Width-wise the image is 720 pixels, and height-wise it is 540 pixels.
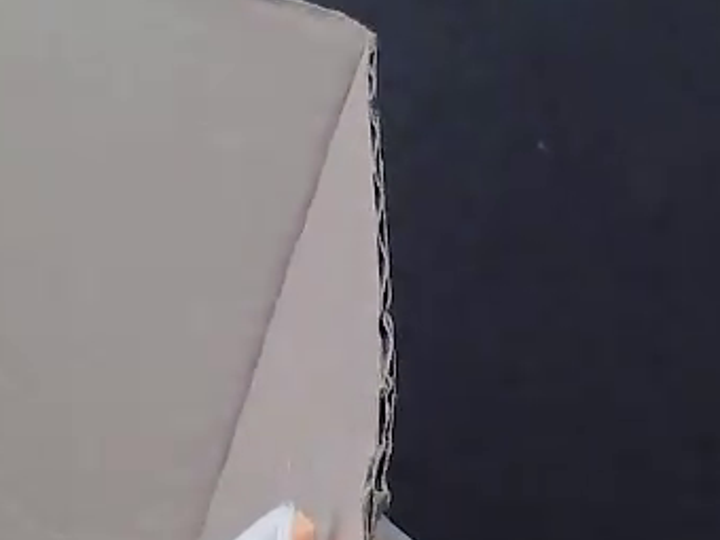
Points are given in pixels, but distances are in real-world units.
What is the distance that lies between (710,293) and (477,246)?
0.067 metres

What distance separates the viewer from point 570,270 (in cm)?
31.7

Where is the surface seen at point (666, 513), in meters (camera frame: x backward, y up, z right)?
(-0.284, -0.061, 0.078)

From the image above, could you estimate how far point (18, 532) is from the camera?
20.2 centimetres

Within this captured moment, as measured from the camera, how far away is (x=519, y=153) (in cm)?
33.5

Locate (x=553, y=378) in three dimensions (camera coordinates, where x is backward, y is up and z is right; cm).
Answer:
(-30.4, -2.8, 5.1)

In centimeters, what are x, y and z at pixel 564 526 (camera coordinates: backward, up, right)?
(-28.6, -6.4, 5.2)

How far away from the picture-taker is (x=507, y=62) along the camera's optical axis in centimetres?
34.9

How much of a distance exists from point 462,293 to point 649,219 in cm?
5.8

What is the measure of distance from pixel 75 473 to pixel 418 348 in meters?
0.134

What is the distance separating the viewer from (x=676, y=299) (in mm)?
309

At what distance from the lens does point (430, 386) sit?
1.009 feet

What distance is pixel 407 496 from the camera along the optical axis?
29.5cm

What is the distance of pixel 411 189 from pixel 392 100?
0.032 metres

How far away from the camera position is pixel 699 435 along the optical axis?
0.292m

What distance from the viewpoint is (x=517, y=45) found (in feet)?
1.154

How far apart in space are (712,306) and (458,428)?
7.8cm

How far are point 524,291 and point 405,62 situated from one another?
85 mm
